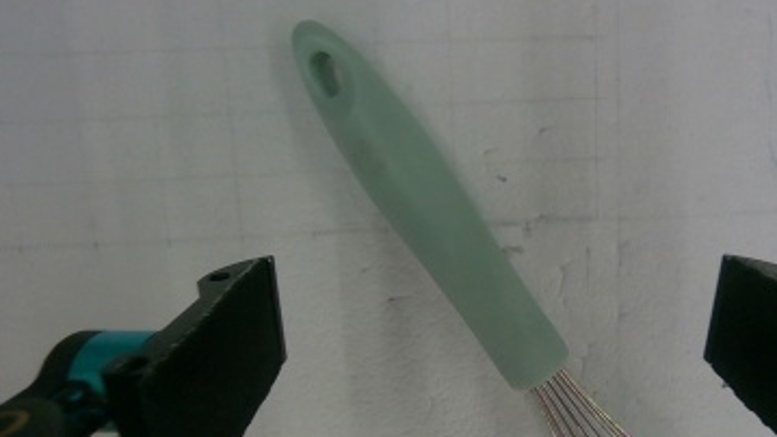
Prompt: How long is the mint-green handle from one end to the other? I need it in cm. Reply in plain English.
Response: Probably 13 cm.

Prompt: Would a 1 cm slot accommodate the mint-green handle widthwise?
Response: no

Prompt: i need the depth for the mint-green handle
I need it in cm. Reply in plain English.
Response: Looks like 13 cm.

